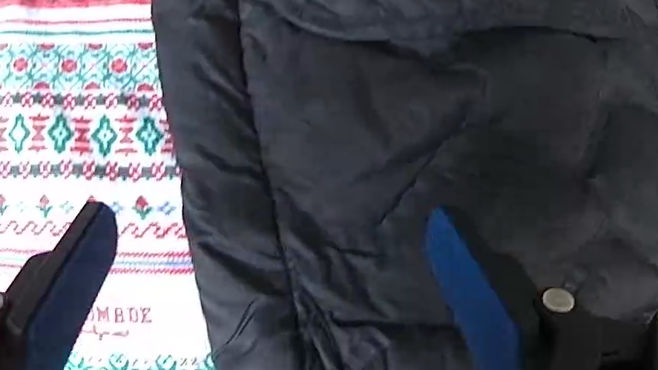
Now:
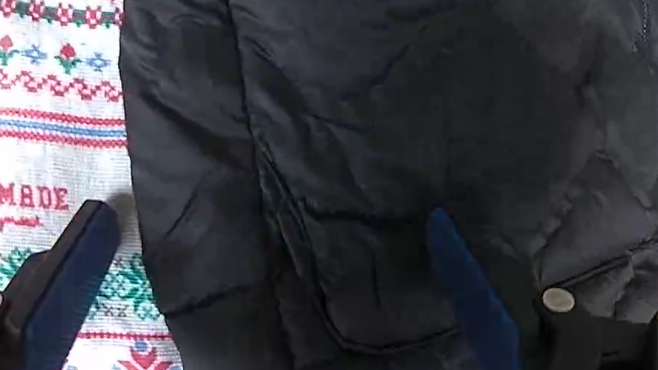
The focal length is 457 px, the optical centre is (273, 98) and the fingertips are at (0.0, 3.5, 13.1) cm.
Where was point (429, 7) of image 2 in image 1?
[434, 142]
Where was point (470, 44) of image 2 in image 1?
[471, 166]
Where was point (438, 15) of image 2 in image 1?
[442, 145]
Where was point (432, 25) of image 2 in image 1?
[437, 155]
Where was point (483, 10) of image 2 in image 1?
[484, 131]
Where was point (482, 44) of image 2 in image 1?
[483, 163]
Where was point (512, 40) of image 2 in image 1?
[514, 151]
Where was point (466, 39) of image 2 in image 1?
[467, 163]
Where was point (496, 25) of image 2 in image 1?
[497, 142]
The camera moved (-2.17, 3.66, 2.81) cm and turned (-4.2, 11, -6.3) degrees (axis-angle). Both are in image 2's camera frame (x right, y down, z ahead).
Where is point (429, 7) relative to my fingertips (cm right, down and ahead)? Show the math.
Same point in image 1: (434, 142)
Lens distortion: small
With the camera's turn undone = (434, 142) rotated by (4.2, -11, 6.3) degrees = (336, 119)
Parallax in y = 119 - 7 = 112 px
Pixels from centre = 119 - 98 = 21 px
Depth = (focal length * move down - pixels from centre * move ahead) / parallax = (457 * 3.66 - 21 * 2.81) / 112 = (1672.62 - 59.01) / 112 = 1613.61 / 112 = 14.4 cm
Right of the camera: about 5.2 cm
Down from the camera: about -3.0 cm
From the fingertips = (right, down, depth) - fingertips = (5.2, -3.0, 14.4) - (0.0, 3.5, 13.1) = (5.2, -6.5, 1.3) cm
If I closed now, would that point be between the fingertips? no
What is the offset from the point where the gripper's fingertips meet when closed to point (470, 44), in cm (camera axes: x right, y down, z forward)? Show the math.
Same point in image 1: (471, 166)
Lens distortion: too large to triangulate
Depth: about 13.8 cm
Right of the camera: about 6.4 cm
Down from the camera: about -1.8 cm
From the fingertips = (right, down, depth) - fingertips = (6.4, -1.8, 13.8) - (0.0, 3.5, 13.1) = (6.4, -5.3, 0.7) cm
If I closed now, would that point be between the fingertips? no
